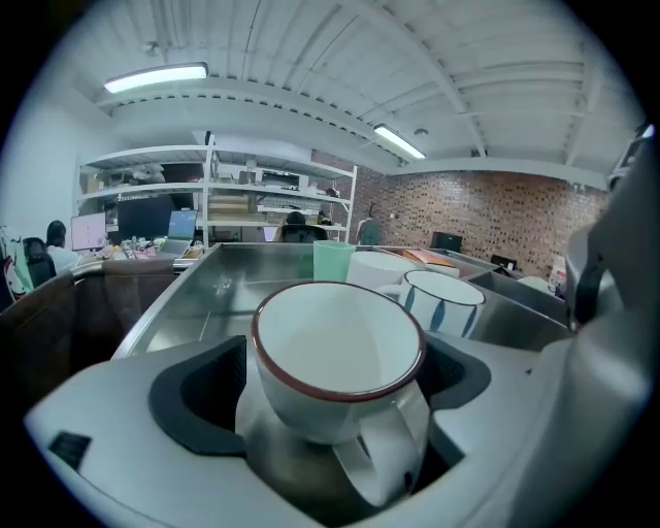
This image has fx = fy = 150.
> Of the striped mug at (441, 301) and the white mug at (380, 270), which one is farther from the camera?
The white mug.
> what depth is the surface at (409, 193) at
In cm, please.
Approx. 320.3 cm.
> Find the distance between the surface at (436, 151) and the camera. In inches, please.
Approx. 95.7 in.
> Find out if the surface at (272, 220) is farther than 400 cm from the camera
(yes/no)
No.
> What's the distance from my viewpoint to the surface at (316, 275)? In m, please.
Approx. 0.266 m.
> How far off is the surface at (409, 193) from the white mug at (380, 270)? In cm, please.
Approx. 385.9 cm.
